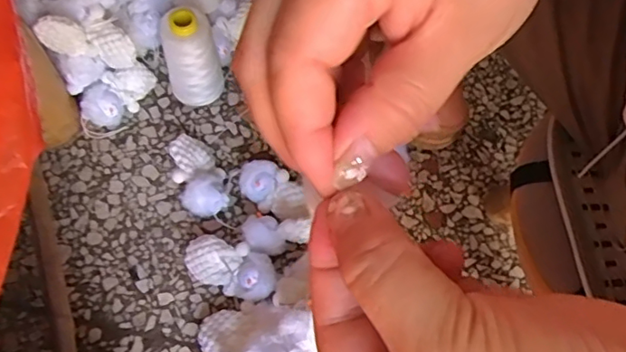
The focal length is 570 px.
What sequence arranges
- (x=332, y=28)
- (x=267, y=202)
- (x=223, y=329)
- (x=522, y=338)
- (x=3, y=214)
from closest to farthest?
(x=522, y=338) → (x=332, y=28) → (x=3, y=214) → (x=223, y=329) → (x=267, y=202)

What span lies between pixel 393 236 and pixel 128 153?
49.8cm

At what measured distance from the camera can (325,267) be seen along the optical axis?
0.16m

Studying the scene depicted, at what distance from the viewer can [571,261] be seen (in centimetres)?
39.7

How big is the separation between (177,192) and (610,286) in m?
0.39

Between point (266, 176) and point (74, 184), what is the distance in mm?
197

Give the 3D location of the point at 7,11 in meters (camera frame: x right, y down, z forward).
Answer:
(-0.114, -0.061, 0.213)

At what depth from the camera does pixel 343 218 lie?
0.15m

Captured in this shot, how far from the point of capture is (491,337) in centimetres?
12.0

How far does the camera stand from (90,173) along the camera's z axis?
579 mm

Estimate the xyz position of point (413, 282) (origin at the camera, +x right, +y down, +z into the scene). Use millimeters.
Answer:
(23, 25, 130)

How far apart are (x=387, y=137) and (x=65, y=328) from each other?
14.54 inches

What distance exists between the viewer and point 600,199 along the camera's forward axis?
1.350 feet

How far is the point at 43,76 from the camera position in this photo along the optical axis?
1.722 feet

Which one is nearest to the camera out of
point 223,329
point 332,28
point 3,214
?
point 332,28

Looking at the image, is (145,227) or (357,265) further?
(145,227)

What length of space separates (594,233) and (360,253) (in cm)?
32.4

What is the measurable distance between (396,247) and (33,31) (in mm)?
476

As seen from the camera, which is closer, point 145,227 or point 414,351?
point 414,351

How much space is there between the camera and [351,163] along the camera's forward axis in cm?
15.6

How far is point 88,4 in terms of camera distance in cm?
53.5

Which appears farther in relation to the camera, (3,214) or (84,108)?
(84,108)

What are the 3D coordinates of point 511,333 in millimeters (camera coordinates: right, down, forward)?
(42, 34, 120)
